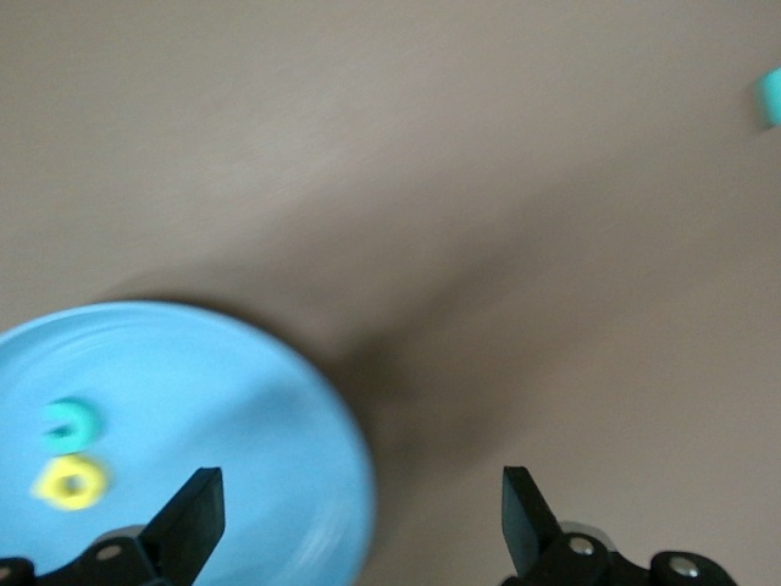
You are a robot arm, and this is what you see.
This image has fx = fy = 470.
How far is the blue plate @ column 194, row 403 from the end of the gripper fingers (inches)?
Close to 4.2 inches.
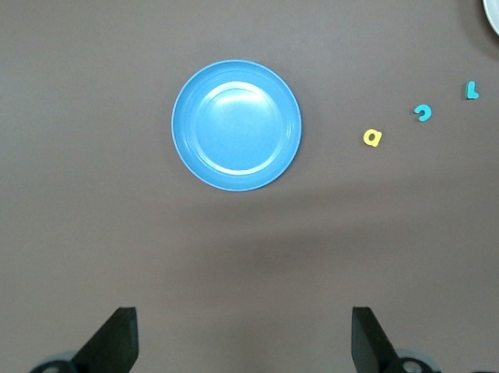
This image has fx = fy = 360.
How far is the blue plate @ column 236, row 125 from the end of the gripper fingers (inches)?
Close to 16.8 inches.
